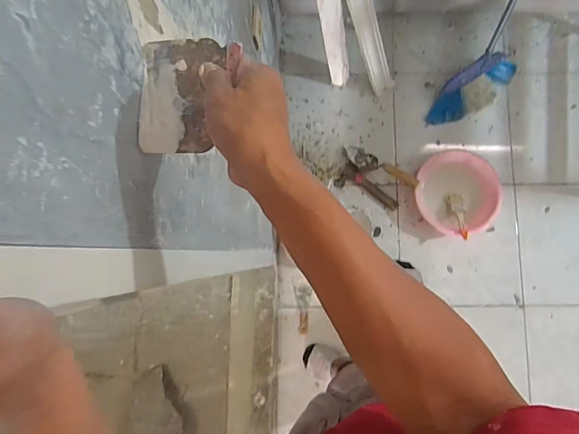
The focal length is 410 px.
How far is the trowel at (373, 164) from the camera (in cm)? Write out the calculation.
Edges: (342, 151), (416, 187)
Actual size ≈ 27.2 cm
Apparent size = √((416 − 342)² + (187 − 151)²) = 82 px
Distance = focal length × actual size ÷ apparent size = 410 × 27.2 ÷ 82 = 136.0 cm
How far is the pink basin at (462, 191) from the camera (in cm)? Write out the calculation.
Edges: (458, 149), (458, 236)
Actual size ≈ 28.8 cm
Apparent size = 236 − 149 = 87 px
Distance = focal length × actual size ÷ apparent size = 410 × 28.8 ÷ 87 = 135.7 cm
